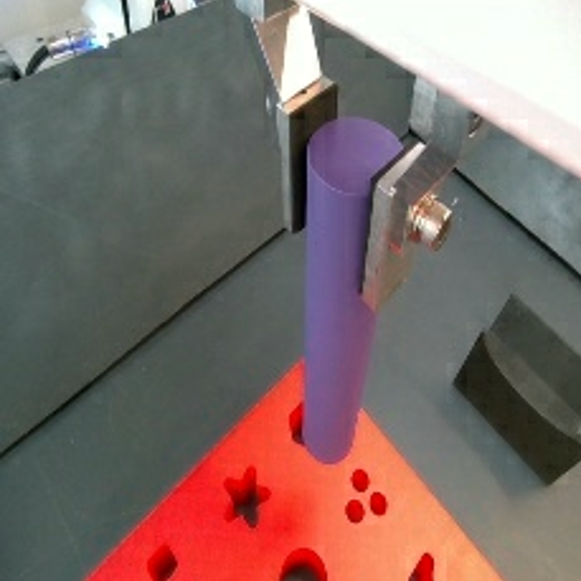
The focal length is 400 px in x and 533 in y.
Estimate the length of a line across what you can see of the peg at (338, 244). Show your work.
Real size ≈ 16.2 cm
Opposite edges: (307, 450), (359, 116)
Size in the image = √((359 - 307)² + (450 - 116)²) = 338 px
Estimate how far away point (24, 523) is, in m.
0.335
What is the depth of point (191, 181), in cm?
43.0
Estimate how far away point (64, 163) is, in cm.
36.3
